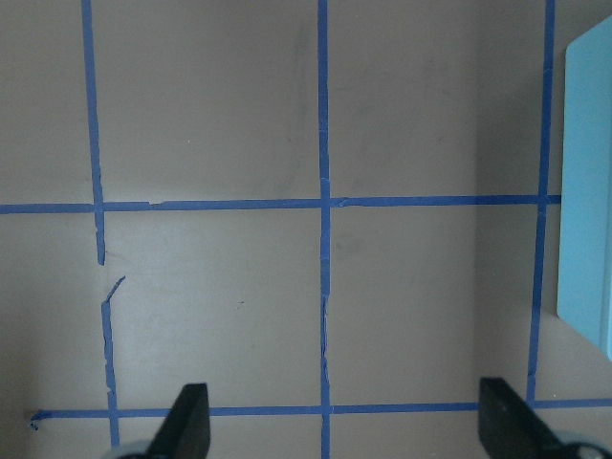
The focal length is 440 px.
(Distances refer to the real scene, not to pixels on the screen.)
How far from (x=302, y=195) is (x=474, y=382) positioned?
0.29m

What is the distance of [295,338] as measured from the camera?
0.50 meters

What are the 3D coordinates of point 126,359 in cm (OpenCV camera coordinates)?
(-21.1, 15.1, 50.4)

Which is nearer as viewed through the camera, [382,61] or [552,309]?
[382,61]

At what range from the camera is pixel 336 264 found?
0.49 m

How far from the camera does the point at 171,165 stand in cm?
47.5

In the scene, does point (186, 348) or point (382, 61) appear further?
point (186, 348)

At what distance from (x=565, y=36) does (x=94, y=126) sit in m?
0.51

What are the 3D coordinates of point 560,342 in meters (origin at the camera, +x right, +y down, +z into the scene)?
(0.286, 0.134, 0.507)

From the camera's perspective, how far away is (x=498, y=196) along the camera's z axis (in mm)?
483

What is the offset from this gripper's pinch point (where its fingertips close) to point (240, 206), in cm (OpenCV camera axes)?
(-8.8, -8.2, 32.2)

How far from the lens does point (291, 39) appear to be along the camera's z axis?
0.46 meters

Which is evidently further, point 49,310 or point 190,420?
point 49,310

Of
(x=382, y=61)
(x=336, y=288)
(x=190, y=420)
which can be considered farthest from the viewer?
(x=336, y=288)

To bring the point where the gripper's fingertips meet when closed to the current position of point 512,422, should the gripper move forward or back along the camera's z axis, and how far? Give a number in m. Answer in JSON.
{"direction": "back", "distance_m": 0.038}

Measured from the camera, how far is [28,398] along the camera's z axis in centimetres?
50.9

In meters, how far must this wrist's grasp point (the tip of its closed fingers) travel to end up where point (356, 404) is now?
0.39

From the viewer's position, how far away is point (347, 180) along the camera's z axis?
0.48 m

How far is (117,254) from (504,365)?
45.7 centimetres

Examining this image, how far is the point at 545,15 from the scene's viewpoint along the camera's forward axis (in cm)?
45.7

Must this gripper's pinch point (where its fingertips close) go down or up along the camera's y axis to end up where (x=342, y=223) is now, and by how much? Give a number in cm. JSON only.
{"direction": "up", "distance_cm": 6.4}

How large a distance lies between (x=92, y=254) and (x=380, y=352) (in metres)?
0.34

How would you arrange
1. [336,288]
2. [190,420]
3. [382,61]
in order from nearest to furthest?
1. [190,420]
2. [382,61]
3. [336,288]

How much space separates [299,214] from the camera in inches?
19.03

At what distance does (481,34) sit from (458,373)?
373 mm

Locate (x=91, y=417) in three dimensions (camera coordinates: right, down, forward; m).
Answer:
(-0.257, 0.223, 0.513)
